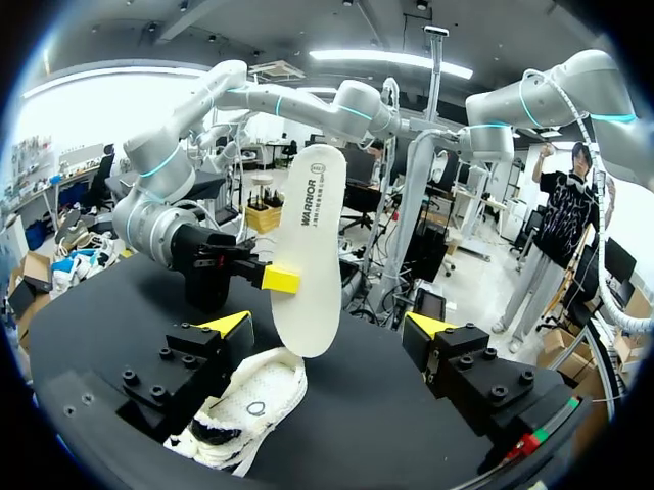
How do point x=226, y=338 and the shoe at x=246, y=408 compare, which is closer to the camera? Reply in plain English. Point x=226, y=338, I think.
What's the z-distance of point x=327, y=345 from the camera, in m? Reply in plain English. Its depth is about 0.226 meters.
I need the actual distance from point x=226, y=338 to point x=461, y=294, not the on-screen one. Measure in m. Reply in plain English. That's roughly 2.236 meters.
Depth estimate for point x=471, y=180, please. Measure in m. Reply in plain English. Point x=471, y=180 sits about 2.937 meters away.
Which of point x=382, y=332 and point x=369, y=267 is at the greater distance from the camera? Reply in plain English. I think point x=369, y=267.
